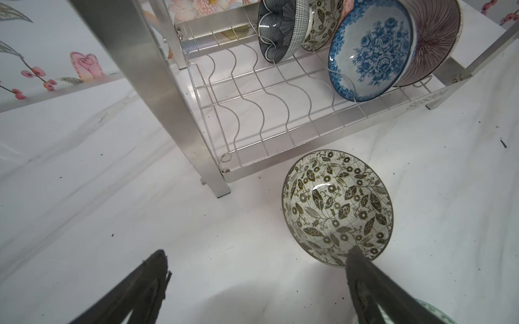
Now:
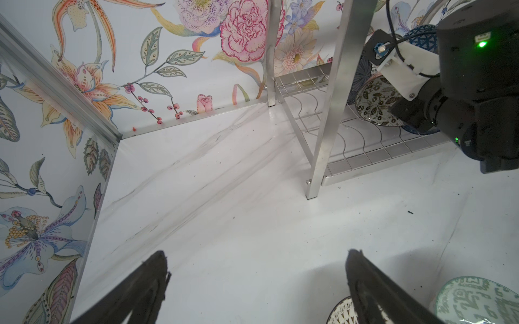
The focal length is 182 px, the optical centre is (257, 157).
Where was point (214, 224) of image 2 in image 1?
[84, 248]
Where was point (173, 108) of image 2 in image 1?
[34, 74]
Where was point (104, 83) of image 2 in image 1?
out of view
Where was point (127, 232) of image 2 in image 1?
out of view
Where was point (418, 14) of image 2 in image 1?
out of view
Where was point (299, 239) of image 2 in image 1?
[200, 255]
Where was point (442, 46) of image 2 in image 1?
moved
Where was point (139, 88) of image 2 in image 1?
out of view
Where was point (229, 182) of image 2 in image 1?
[113, 181]
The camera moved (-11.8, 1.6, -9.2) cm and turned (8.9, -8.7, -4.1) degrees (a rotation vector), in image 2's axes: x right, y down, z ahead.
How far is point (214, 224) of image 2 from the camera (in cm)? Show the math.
In image 1: (84, 248)
Lens distortion: small, but non-square pixels can throw off triangulation
Estimated depth ≈ 34.3 cm
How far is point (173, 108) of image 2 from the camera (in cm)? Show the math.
In image 1: (34, 74)
Lens distortion: small
Corrected for the turn = (34, 74) rotated by (-8.9, 8.7, 4.1) degrees = (106, 104)
Parallax in x = 106 - 173 = -67 px
Pixels from centre = 106 - 257 = -151 px
Depth = (focal length × move right - pixels from centre × move ahead) / parallax = (182 × (-11.8) - (-151) × (-9.2)) / (-67) = (-2147.6 - 1389.2) / (-67) = -3536.8 / (-67) = 52.8 cm
